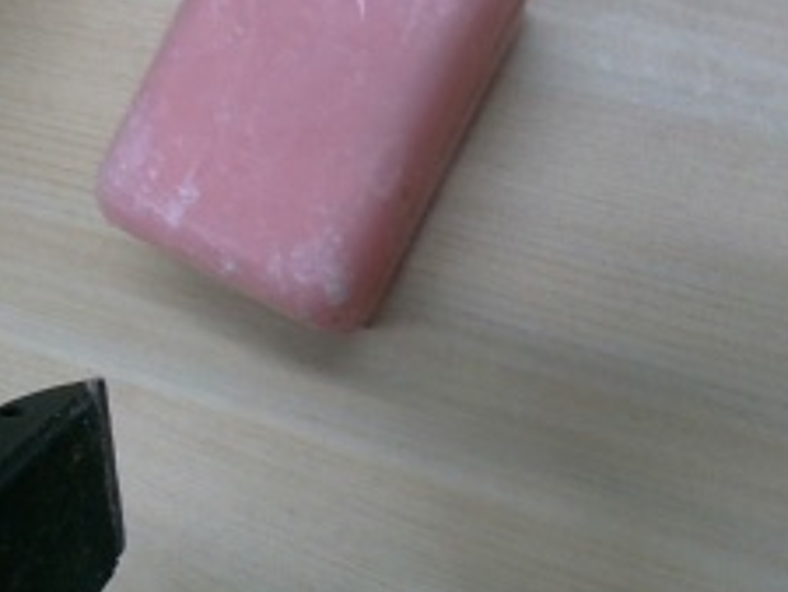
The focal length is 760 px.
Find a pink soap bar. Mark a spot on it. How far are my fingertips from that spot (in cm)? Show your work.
Where the fingertips would meet: pixel (479, 401), depth ≈ 11.2 cm
Pink soap bar: pixel (341, 33), depth ≈ 12.8 cm
Ahead = object depth - fingertip depth = 12.8 - 11.2 = 1.6 cm
Right of the fingertips ≈ -2.2 cm
Down from the fingertips ≈ -6.1 cm
Straight-line distance = √(ahead² + right² + down²) = √(1.6² + (-2.2)² + (-6.1)²) = 6.7 cm
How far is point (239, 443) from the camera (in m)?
0.16
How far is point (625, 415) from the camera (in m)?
0.14
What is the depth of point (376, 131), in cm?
12.6
